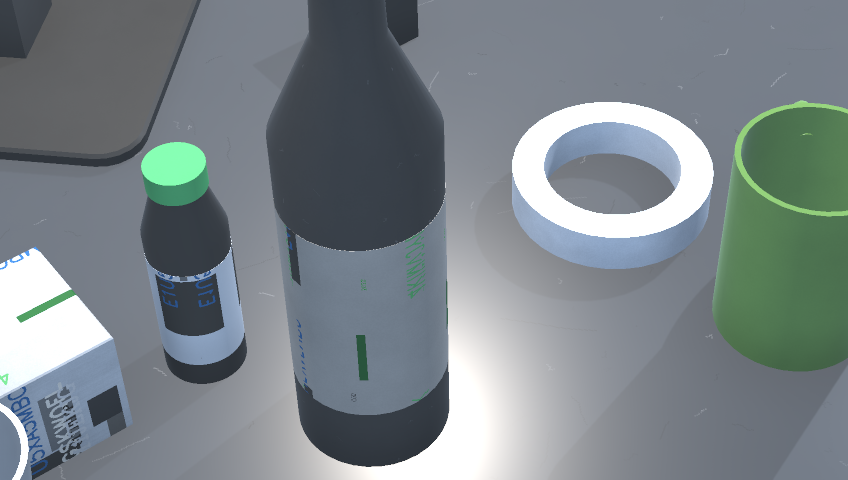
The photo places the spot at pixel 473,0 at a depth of 108.3 centimetres.
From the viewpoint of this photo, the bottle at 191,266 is 80.0 centimetres away.
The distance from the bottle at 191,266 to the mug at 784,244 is 28.2 centimetres.
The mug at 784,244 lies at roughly 79.9 centimetres from the camera.
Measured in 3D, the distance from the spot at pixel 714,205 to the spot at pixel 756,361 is 11.6 centimetres.
